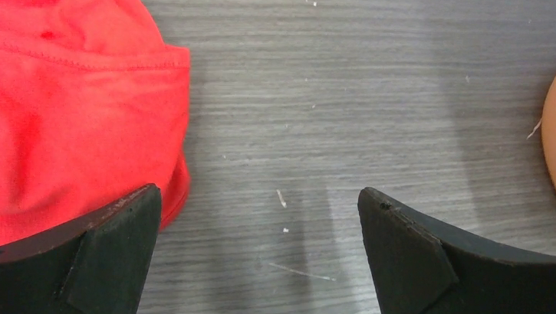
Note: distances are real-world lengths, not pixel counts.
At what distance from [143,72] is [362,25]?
157 mm

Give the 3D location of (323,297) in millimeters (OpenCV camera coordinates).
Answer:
(23, 73, 173)

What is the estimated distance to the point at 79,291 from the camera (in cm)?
8.2

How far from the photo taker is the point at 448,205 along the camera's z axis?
201 mm

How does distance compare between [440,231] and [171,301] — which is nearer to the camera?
[440,231]

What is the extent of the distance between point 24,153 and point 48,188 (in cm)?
1.8

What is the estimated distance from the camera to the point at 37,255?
70 mm

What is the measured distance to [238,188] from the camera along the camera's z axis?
0.607 feet

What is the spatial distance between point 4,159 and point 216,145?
0.322ft

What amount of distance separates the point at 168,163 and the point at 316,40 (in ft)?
0.440

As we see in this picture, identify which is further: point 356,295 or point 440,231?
point 356,295

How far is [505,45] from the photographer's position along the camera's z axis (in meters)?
0.252

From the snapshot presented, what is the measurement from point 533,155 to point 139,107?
0.805ft

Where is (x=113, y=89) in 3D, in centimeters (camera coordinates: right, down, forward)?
(-8.1, -3.3, 15.8)

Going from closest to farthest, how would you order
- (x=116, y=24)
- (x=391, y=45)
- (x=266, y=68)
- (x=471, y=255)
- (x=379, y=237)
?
(x=471, y=255) → (x=379, y=237) → (x=116, y=24) → (x=266, y=68) → (x=391, y=45)

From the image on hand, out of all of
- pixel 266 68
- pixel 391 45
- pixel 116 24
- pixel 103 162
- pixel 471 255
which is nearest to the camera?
pixel 471 255

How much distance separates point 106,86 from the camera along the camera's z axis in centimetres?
15.7

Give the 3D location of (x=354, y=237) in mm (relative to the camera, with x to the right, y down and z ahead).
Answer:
(42, 45, 186)

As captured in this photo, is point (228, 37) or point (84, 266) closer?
point (84, 266)

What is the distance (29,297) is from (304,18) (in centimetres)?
22.0

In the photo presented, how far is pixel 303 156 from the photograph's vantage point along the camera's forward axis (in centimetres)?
19.8

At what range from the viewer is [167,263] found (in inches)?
6.56

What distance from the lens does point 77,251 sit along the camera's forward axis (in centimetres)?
8.1
